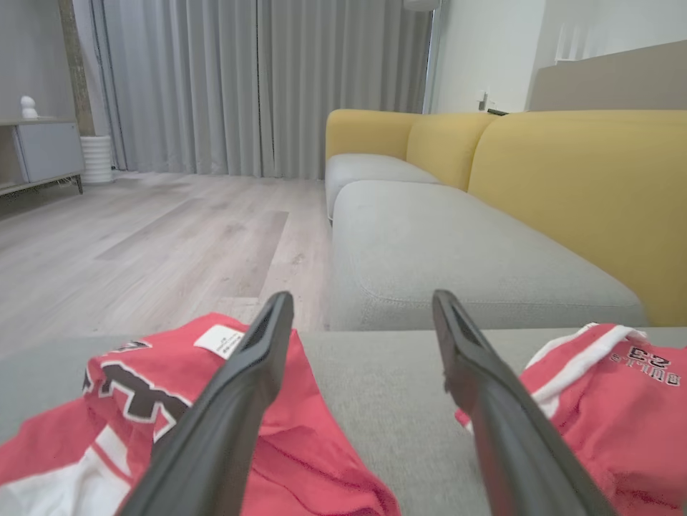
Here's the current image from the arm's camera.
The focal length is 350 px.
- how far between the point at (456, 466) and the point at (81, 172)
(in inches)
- Estimated: 117.9 in.
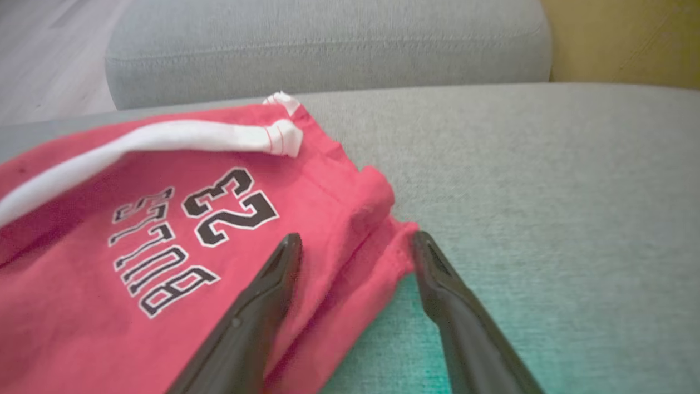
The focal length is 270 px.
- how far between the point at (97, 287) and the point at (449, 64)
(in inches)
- Estimated: 13.0 in.
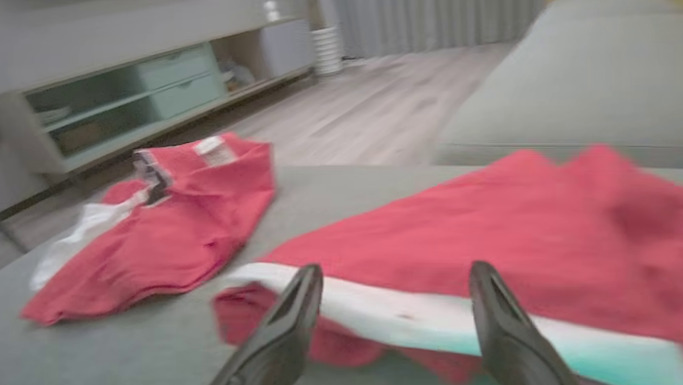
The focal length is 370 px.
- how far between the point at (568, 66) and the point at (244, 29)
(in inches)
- Estimated: 90.9 in.
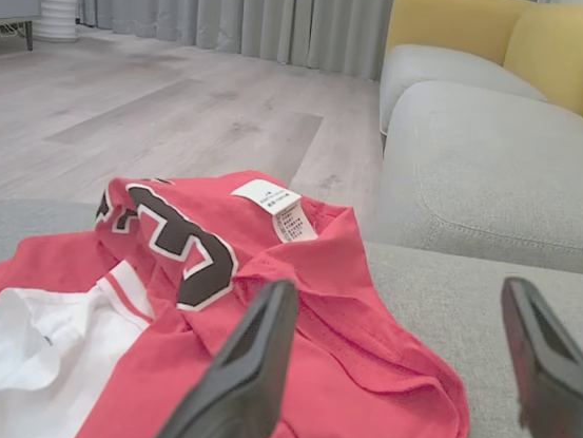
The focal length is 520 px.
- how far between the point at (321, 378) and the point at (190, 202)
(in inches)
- Estimated: 4.8 in.
